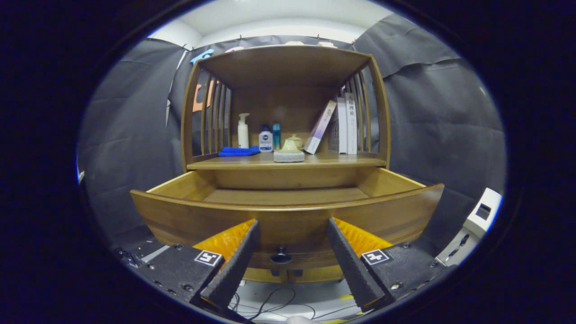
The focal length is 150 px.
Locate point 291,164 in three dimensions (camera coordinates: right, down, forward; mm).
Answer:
(-2, -1, 323)

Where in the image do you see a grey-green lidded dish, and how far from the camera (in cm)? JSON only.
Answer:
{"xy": [289, 152], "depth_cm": 32.8}

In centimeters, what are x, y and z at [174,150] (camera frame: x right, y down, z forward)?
(-96.0, -13.2, 87.9)

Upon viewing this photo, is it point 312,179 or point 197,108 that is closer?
point 312,179

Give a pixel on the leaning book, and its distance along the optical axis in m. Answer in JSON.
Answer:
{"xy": [320, 127], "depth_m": 0.490}

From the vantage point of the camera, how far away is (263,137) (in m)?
0.606

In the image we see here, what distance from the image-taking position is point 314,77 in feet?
1.610

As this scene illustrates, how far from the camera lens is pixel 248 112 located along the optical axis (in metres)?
0.619

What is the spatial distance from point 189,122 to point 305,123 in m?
0.481

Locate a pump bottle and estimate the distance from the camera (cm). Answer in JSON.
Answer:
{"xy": [243, 130], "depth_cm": 56.2}

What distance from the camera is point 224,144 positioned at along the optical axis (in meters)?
0.578

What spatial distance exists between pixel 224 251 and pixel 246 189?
1.275 ft

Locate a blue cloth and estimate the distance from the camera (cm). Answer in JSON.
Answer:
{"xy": [238, 151], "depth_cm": 51.2}

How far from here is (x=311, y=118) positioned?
63.0 cm

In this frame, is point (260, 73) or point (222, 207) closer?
point (222, 207)

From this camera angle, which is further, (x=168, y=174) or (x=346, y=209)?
(x=168, y=174)

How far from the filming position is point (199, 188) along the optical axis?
344 mm

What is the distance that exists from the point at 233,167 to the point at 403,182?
14.70 inches

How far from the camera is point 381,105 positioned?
0.987ft

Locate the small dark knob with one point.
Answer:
[281, 256]

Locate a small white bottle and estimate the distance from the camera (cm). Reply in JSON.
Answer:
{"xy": [266, 139], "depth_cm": 60.9}

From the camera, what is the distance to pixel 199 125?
0.886 m

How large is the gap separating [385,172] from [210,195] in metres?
0.496
